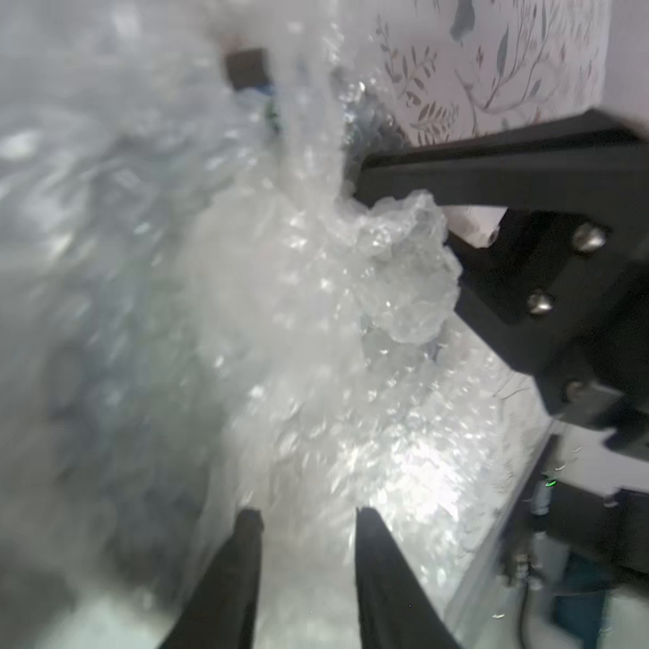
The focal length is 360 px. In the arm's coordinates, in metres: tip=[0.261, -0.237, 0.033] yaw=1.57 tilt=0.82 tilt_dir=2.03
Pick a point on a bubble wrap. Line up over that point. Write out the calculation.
Bubble wrap: at (133, 339)
Going straight down, the gripper lands at: (267, 483)
Offset right in the picture ≈ -0.035 m
Offset up in the picture ≈ 0.048 m
Picture right, in the arm's axes = (cos(yaw), sin(yaw)) = (cos(1.57), sin(1.57)) = (0.001, 1.000)
Picture up, in the arm's axes = (-sin(yaw), cos(yaw)) = (-1.000, 0.001)
Move = offset right · picture right + offset up · picture up = -0.035 · (0.001, 1.000) + 0.048 · (-1.000, 0.001) = (-0.048, -0.035) m
New position = tip + move = (0.261, -0.237) + (-0.048, -0.035) = (0.213, -0.272) m
Distance to move = √((-0.048)² + (-0.035)²) = 0.059 m
Lined up to begin with (within 0.02 m)? 0.059 ≥ 0.02, so no
